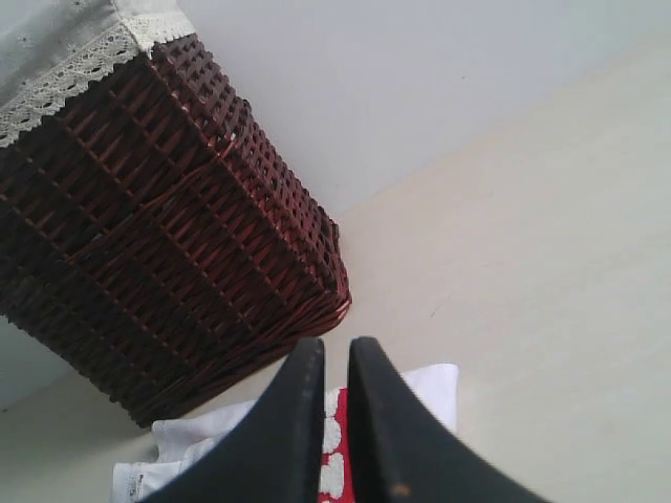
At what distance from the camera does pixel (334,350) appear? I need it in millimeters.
Roughly 493 millimeters.
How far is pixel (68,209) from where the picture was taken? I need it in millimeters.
Roughly 451 millimeters.
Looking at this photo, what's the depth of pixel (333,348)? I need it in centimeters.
Roughly 49.7 centimeters.
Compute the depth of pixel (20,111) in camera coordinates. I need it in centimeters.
Roughly 40.9 centimeters.
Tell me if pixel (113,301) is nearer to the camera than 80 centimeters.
Yep.
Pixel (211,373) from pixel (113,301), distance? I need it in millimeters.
Roughly 126 millimeters.
